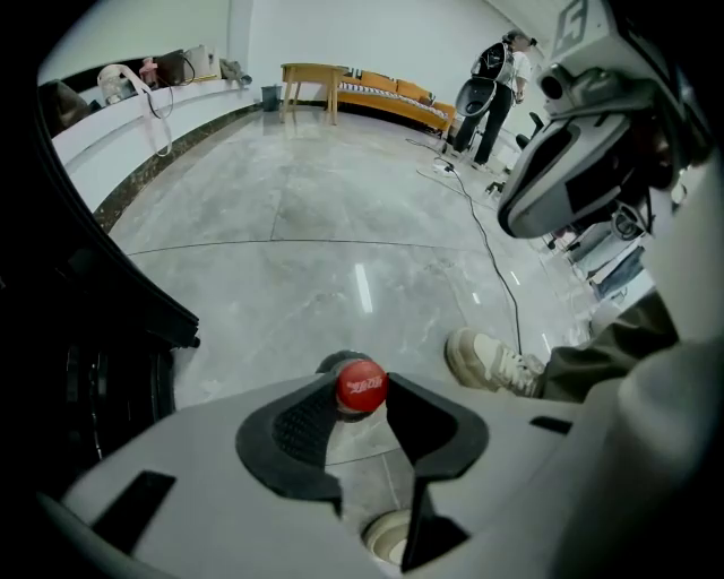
Does the red cap at (362, 388) or pixel (460, 223) sit farther from the camera?

Pixel (460, 223)

Does pixel (425, 268) or pixel (453, 400) sit farther from the camera?

Pixel (425, 268)

Does pixel (275, 335) or pixel (353, 430) sit farther from the camera?

Pixel (275, 335)

Does pixel (250, 354) or pixel (425, 295) sit farther from the camera?

Pixel (425, 295)

How distant is pixel (425, 268) from the red cap at (362, 388)?

14.1 inches

What's the spatial distance between pixel (425, 295) and pixel (453, 400)?

12.3 inches

